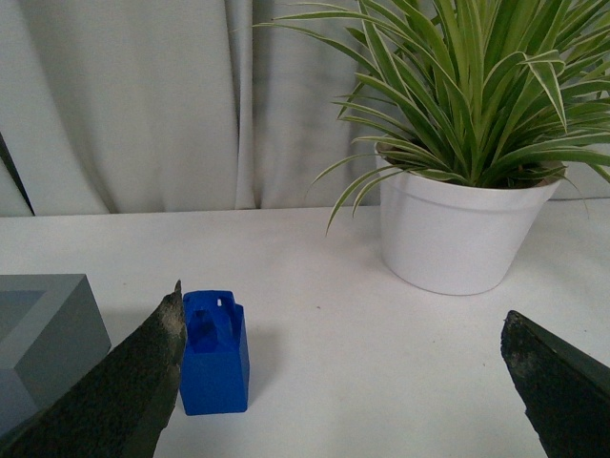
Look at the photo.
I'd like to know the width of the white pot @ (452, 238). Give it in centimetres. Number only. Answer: 14.3
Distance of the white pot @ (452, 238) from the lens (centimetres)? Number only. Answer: 36.2
